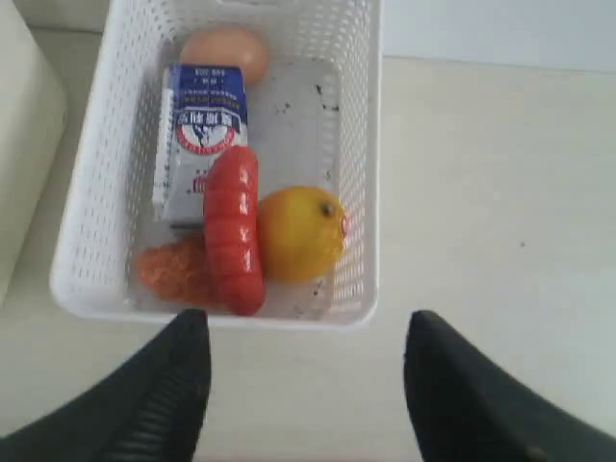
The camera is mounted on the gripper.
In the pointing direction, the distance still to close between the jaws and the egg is 8.6 inches.
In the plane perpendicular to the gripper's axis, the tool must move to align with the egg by 2.0 inches to the left and 2.5 inches up.
